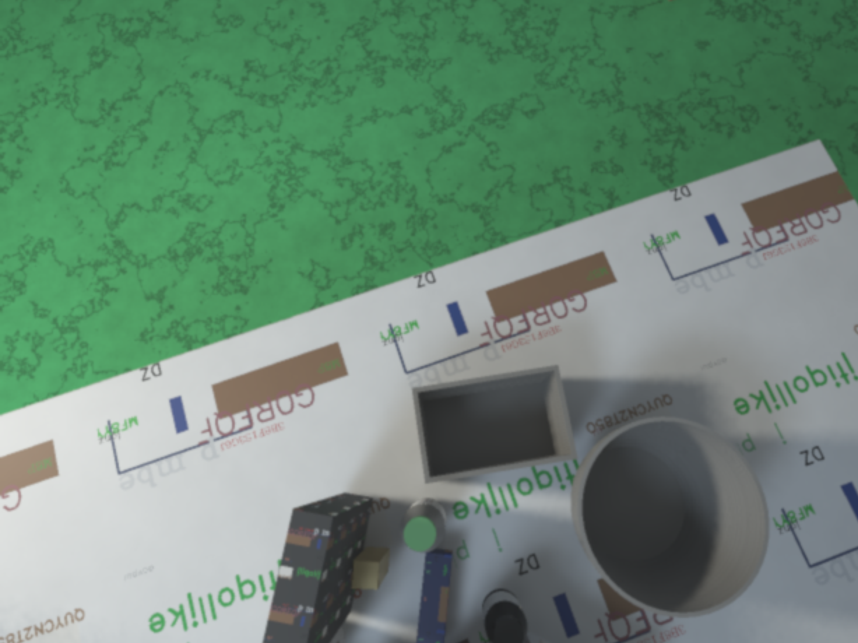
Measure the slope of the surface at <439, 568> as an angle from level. About 0 degrees.
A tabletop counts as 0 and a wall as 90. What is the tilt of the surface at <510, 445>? About 0 degrees.
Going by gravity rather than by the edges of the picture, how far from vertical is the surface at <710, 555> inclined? About 10 degrees.
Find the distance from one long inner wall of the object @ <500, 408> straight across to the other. About 9 cm.
